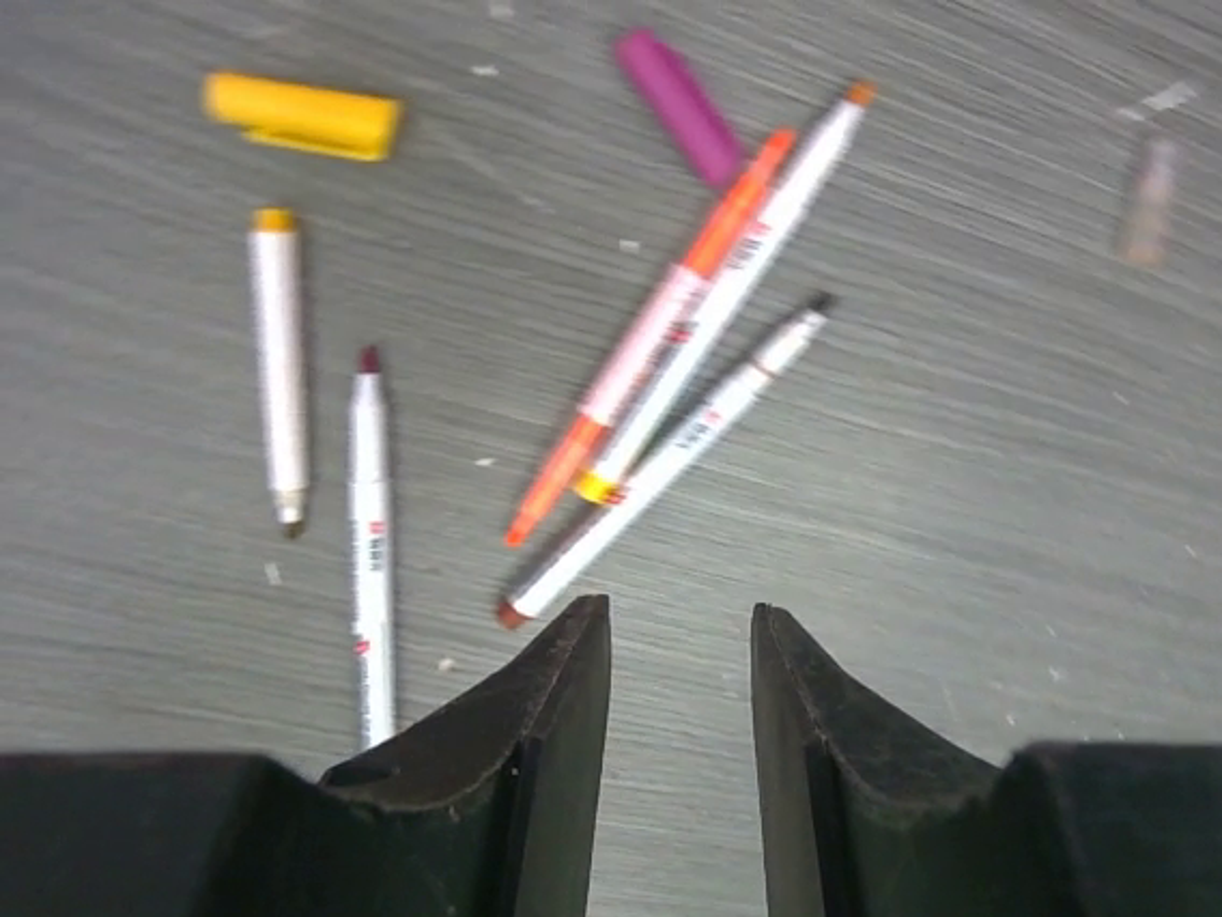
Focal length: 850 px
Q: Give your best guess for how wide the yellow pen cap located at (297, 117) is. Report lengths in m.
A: 0.014
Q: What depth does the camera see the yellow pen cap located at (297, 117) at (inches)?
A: 7.8
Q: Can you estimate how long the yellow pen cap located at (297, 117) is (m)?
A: 0.044
